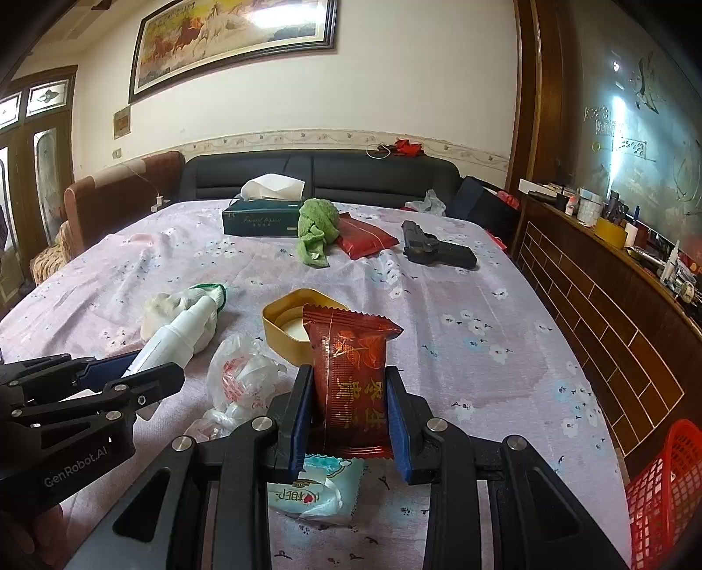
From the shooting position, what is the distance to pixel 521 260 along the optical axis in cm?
97.5

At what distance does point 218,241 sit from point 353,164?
44.26 inches

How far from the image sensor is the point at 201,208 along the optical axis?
58.0 centimetres

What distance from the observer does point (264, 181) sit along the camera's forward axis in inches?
17.15

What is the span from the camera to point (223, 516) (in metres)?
0.039

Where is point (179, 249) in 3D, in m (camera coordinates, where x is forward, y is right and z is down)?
(0.389, -0.283, -0.091)

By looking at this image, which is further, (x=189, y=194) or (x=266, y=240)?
(x=189, y=194)

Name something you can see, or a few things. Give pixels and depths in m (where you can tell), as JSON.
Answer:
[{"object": "red snack wrapper", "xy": [348, 364], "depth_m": 0.102}, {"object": "red mesh basket", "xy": [662, 490]}, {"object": "bottle", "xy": [175, 335], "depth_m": 0.145}]

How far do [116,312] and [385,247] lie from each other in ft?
1.258

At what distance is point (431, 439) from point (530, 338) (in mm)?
252

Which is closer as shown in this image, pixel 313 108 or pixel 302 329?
pixel 302 329

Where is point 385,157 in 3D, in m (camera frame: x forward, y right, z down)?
(1.297, 0.214, -0.786)

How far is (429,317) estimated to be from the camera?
0.275 meters

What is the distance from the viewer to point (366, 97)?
125.6 cm

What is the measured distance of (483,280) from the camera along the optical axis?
35.2cm

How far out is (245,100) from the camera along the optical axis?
52.23 inches

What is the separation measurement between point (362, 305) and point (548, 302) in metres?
0.781

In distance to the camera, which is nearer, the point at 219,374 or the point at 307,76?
the point at 219,374
